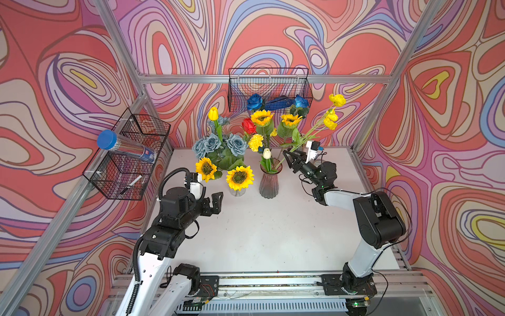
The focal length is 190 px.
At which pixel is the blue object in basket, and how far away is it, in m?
(277, 103), 0.920 m
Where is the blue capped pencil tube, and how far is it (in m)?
(111, 140), 0.624 m
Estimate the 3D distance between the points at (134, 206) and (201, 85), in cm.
66.1
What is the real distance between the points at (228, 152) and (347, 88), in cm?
70.7
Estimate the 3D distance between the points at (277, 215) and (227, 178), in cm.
40.4
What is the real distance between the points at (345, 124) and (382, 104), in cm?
20.5
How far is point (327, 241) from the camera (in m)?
0.865
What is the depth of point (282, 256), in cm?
82.2
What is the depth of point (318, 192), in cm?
73.2
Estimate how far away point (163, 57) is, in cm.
85.5
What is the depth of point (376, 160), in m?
1.055
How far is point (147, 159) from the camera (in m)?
0.779
